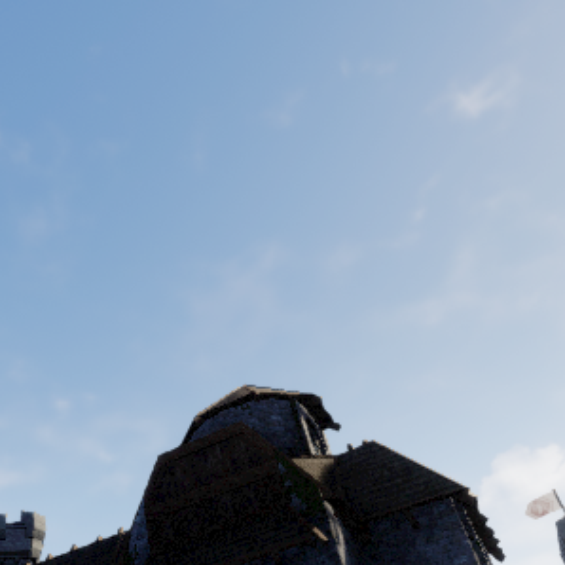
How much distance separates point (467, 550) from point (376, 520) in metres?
2.48

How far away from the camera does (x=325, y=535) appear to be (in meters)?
15.1

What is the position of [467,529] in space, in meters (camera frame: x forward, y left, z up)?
(17.55, -5.12, -7.28)

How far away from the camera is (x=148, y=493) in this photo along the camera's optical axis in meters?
17.7

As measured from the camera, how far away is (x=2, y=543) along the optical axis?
1465 inches

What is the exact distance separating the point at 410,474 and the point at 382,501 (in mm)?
1244

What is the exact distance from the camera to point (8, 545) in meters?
37.3

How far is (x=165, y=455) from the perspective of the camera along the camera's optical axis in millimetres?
18250

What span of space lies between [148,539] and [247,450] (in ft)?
13.2

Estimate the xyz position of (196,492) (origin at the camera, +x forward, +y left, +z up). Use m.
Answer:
(17.14, 2.58, -6.42)

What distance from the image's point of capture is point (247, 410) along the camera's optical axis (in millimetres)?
22188

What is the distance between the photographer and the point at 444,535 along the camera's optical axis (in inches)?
673

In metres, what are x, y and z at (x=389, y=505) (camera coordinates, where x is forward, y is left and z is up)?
(17.73, -3.02, -6.74)

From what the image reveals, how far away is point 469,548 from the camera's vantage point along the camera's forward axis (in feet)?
54.8

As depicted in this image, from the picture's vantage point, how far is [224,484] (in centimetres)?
1697

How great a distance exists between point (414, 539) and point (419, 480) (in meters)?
1.73
